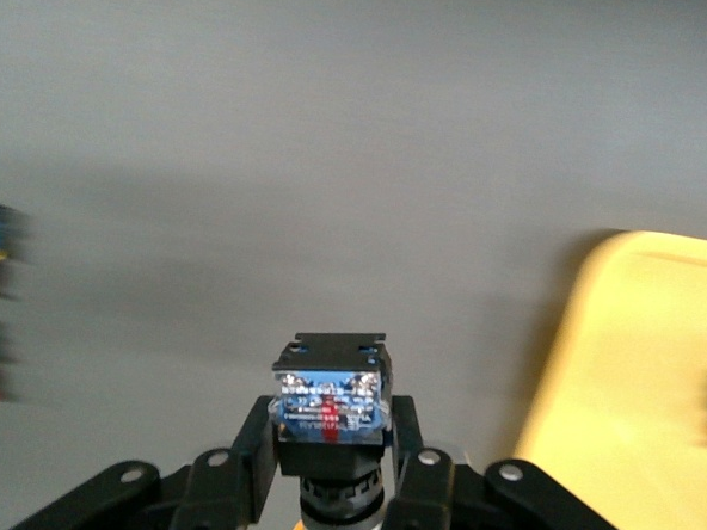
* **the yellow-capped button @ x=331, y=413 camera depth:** 13.1 centimeters
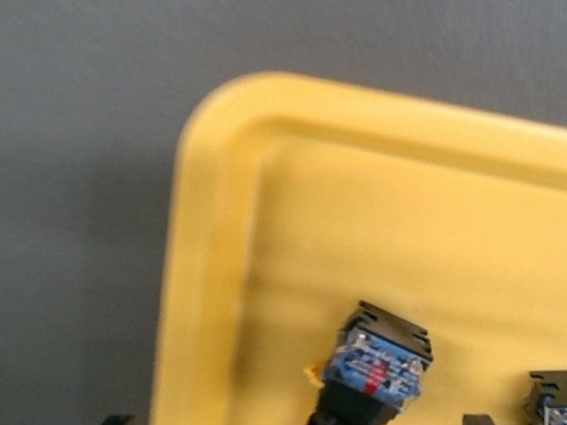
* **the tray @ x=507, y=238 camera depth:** 21.7 centimeters
